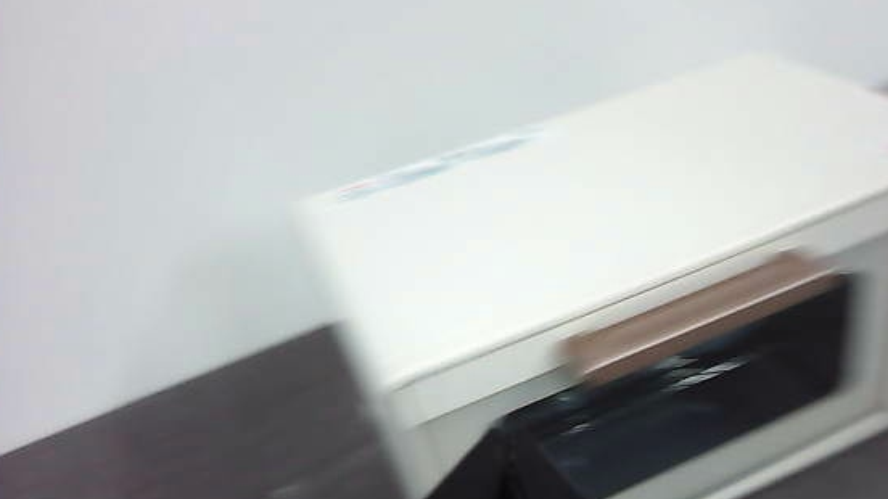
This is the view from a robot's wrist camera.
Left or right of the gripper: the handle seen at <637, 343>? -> Right.
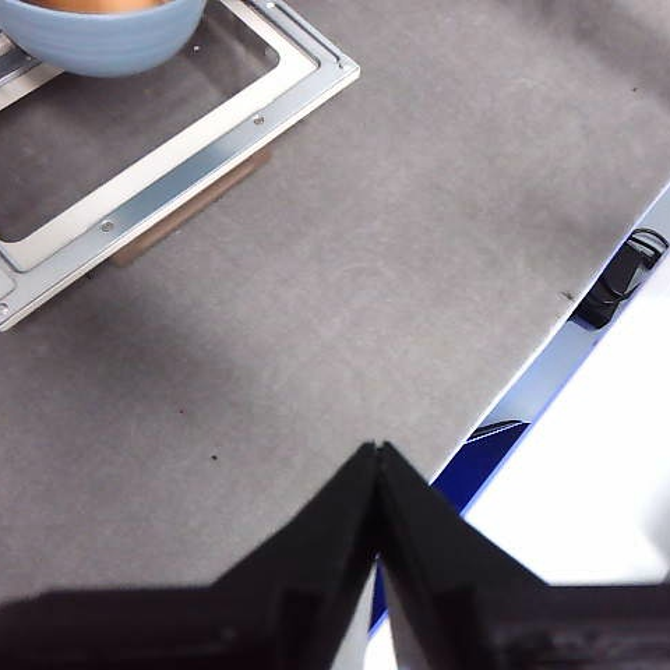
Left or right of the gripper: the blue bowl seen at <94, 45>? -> Left.
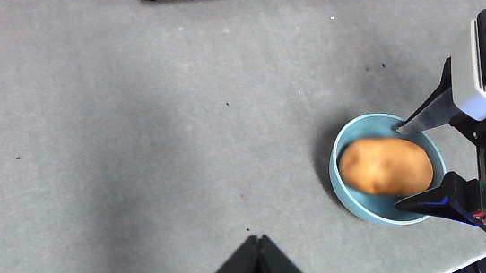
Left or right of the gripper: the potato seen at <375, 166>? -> Right.
